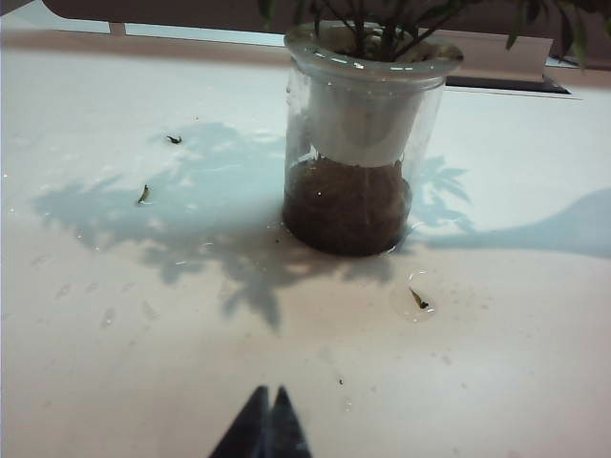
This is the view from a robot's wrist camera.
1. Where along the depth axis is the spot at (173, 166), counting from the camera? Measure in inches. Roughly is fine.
approximately 16 inches
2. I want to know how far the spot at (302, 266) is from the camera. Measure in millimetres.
approximately 307 millimetres
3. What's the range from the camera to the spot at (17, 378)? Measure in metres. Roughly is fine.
approximately 0.22 metres
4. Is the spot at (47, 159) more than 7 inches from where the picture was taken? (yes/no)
yes
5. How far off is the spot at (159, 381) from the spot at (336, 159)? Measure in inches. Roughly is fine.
approximately 7 inches
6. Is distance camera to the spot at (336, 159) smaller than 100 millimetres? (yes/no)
no
